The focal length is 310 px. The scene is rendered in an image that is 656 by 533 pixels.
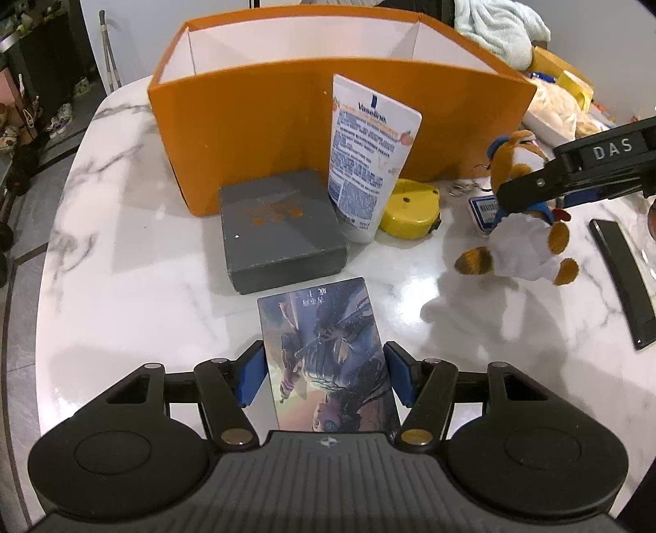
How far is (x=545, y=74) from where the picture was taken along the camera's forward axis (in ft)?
1.516

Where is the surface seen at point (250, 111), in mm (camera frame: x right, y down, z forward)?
(-47, -97, 160)

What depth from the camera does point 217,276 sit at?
20.3cm

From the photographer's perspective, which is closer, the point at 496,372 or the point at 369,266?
the point at 496,372

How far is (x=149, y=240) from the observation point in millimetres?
215

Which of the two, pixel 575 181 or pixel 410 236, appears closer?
pixel 575 181

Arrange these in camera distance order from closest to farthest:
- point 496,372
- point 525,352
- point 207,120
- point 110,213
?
1. point 496,372
2. point 207,120
3. point 525,352
4. point 110,213

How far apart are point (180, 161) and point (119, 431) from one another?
170 mm

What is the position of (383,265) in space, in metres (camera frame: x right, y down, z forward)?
(0.039, -0.007, 0.215)

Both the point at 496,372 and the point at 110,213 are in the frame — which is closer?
the point at 496,372

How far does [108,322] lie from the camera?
179mm

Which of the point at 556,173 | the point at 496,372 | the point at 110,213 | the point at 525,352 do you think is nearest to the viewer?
the point at 496,372

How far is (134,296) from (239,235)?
0.096 meters

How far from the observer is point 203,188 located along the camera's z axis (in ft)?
0.654

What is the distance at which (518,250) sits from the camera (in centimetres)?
16.0

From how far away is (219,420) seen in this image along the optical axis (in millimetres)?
65

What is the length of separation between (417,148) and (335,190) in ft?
0.272

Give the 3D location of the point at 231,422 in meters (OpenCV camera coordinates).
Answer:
(-0.024, 0.036, 0.065)

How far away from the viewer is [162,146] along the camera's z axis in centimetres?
27.4

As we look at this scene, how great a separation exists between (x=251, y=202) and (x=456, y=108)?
0.167 metres

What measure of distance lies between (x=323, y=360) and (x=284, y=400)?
0.024m

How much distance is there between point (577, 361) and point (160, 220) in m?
0.366

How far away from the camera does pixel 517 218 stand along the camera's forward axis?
159mm
